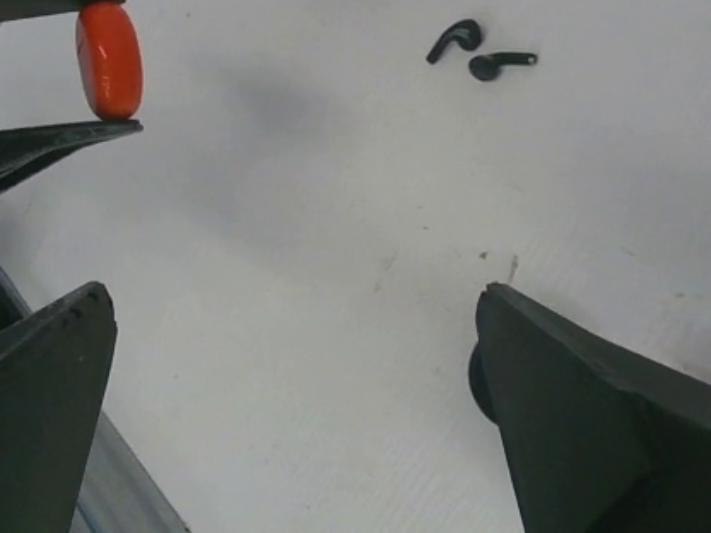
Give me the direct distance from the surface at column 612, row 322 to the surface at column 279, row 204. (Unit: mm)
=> 201 mm
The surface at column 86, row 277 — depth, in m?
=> 0.499 m
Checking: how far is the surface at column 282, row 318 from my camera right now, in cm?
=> 39.0 cm
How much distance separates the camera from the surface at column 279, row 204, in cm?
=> 40.5 cm
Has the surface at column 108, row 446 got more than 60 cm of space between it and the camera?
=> No
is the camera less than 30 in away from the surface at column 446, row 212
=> Yes
